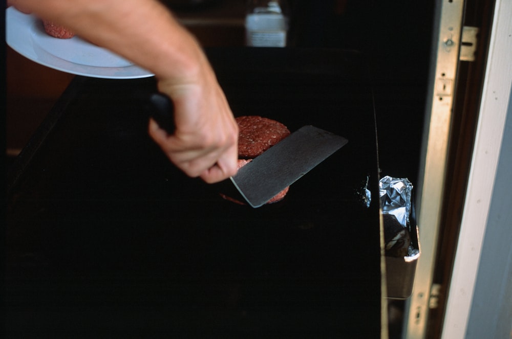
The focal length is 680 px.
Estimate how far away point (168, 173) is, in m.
1.046
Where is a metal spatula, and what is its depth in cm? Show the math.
Location: (272, 159)
Endpoints: (155, 119), (315, 165)
Span in the image = sqrt((315 - 155)^2 + (165 - 119)^2) = 166 px
Actual span ≈ 24.7 cm
Depth = focal length * actual span / span in the image = 680 * 24.7 / 166 = 101.2 cm
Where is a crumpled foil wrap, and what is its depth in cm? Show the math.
Location: (398, 210)
Endpoints: (393, 178), (400, 255)
Span in the image = sqrt((400 - 393)^2 + (255 - 178)^2) = 77 px
Actual span ≈ 12.0 cm
Depth = focal length * actual span / span in the image = 680 * 12.0 / 77 = 106.0 cm
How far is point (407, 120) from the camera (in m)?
1.498
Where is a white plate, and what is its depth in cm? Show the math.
Location: (65, 50)
Endpoints: (5, 28), (150, 76)
Span in the image = sqrt((150 - 5)^2 + (76 - 28)^2) = 153 px
Actual span ≈ 25.5 cm
Depth = focal length * actual span / span in the image = 680 * 25.5 / 153 = 113.3 cm
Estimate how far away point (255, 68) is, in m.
1.319
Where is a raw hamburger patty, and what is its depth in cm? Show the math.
Location: (270, 201)
Endpoints: (220, 193), (283, 197)
Span in the image = sqrt((283 - 220)^2 + (197 - 193)^2) = 63 px
Actual span ≈ 9.2 cm
Depth = focal length * actual span / span in the image = 680 * 9.2 / 63 = 99.3 cm
